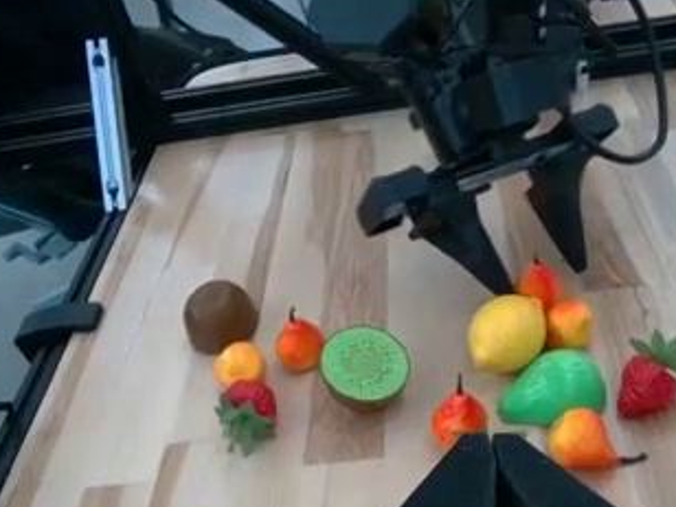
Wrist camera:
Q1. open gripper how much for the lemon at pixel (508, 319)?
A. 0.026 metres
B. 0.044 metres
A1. B

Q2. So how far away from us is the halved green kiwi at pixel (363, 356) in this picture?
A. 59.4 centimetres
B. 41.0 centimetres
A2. B

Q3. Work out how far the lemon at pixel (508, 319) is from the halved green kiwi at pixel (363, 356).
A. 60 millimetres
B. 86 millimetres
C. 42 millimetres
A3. B

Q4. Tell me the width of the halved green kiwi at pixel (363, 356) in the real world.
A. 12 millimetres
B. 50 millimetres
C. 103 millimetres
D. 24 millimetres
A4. B

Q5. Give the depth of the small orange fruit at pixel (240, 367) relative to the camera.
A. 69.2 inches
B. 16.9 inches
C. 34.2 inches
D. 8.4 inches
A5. B

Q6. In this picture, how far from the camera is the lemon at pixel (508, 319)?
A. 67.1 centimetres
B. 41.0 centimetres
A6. B

